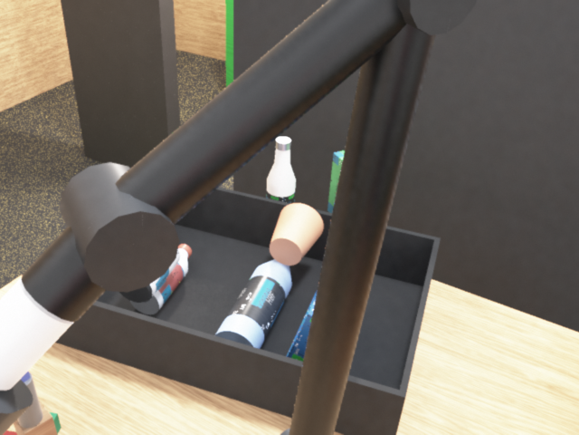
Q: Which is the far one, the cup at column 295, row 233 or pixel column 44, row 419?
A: cup at column 295, row 233
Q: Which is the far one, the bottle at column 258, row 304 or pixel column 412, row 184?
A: pixel column 412, row 184
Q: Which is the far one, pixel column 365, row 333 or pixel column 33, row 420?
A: pixel column 365, row 333
